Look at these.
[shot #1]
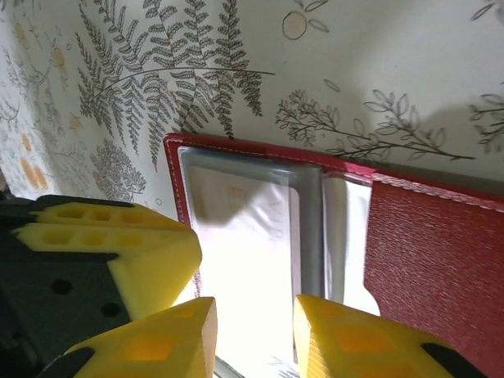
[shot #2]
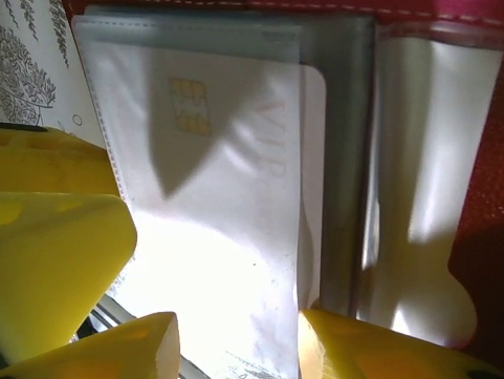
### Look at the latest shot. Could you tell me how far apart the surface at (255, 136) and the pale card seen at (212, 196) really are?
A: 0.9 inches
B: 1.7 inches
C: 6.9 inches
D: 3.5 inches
A

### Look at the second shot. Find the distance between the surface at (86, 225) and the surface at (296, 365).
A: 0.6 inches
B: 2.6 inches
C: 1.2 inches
B

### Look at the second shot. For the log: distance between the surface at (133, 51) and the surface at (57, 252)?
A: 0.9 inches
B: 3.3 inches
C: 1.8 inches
C

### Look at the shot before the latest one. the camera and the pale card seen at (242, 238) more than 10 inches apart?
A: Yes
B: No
B

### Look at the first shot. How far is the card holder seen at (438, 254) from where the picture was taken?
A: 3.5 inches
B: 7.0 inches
A

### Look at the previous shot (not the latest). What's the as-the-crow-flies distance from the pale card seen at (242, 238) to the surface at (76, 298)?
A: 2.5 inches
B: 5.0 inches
A

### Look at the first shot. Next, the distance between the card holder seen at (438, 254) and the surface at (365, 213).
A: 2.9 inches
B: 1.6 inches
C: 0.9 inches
C

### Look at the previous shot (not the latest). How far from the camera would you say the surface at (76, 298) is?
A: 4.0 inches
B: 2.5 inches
A

